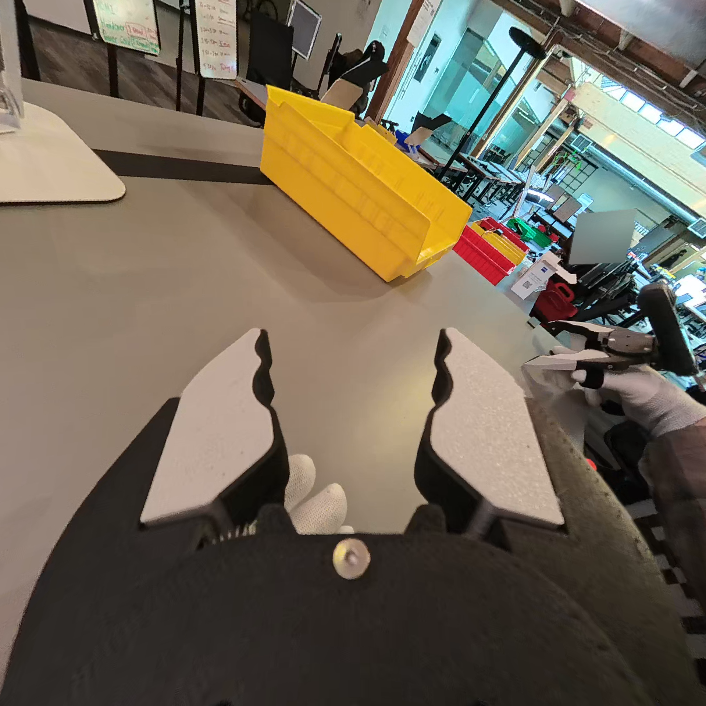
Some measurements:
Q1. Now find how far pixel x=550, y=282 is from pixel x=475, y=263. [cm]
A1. I get 121.7 centimetres.

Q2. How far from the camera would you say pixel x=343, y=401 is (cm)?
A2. Depth: 25.7 centimetres.

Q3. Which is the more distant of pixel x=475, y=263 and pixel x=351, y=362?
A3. Pixel x=475, y=263 is farther.

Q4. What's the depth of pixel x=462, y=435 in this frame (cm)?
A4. 7.5 centimetres or so.

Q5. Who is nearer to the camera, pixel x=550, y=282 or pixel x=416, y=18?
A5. The closer one is pixel x=550, y=282.

